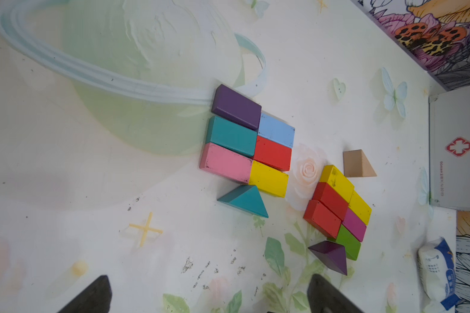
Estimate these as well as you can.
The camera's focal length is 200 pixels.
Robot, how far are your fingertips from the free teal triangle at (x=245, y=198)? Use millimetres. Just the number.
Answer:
134
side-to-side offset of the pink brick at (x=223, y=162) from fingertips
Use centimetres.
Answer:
1.3 right
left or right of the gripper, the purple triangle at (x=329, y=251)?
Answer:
right
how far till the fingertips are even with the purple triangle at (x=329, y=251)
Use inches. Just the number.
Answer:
5.6
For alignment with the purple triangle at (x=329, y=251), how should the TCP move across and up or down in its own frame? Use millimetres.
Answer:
164 right, 130 down
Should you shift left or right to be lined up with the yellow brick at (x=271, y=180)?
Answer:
right
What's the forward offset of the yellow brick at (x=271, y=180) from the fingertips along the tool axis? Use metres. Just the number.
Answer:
0.163
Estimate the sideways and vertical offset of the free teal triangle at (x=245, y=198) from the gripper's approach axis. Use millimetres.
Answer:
37 right, 35 down
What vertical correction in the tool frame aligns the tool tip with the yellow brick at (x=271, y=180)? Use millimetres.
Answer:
35 down
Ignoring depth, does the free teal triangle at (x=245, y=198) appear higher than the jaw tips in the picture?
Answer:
yes
